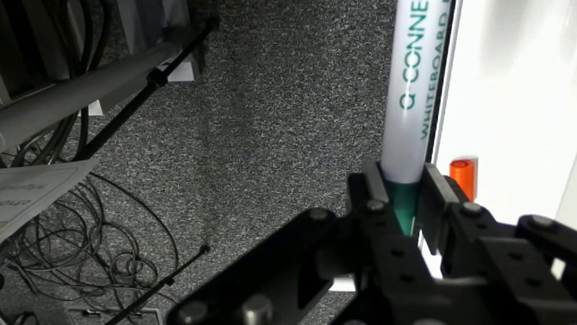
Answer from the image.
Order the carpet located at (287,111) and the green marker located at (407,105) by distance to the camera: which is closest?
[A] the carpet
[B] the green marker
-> [B]
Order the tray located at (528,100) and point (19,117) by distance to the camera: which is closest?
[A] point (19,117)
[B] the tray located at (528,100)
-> [B]
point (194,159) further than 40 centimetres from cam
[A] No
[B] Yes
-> [B]
